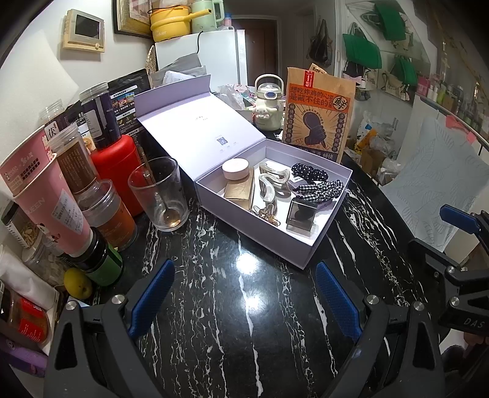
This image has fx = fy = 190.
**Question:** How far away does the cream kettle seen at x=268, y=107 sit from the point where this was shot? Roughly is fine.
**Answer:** 53 cm, roughly.

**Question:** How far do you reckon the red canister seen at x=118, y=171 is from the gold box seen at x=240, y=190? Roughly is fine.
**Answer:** It's about 22 cm.

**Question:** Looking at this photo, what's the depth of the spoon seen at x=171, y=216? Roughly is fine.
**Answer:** Close to 29 cm.

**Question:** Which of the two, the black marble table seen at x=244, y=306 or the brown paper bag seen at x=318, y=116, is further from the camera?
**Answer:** The brown paper bag is the more distant one.

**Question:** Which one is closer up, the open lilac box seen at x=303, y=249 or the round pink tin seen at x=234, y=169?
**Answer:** the open lilac box

